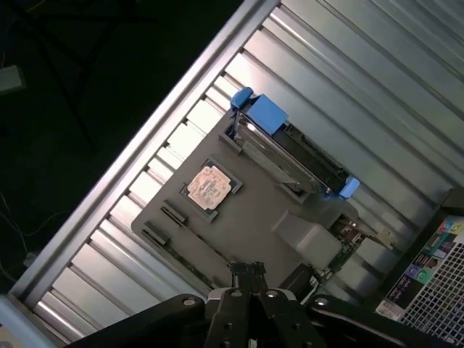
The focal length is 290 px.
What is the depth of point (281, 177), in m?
0.309
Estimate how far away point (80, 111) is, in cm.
119.8
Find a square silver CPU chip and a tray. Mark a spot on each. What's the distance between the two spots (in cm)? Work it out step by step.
Square silver CPU chip: pixel (210, 186), depth ≈ 34.8 cm
Tray: pixel (254, 217), depth ≈ 36.2 cm
Offset across the image ≈ 6.7 cm
Depth offset = 36.2 - 34.8 = 1.4 cm
Straight-line distance = sqrt(offset across the image^2 + depth offset^2) = sqrt(6.7^2 + 1.4^2) = 6.8 cm
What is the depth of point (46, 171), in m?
1.199
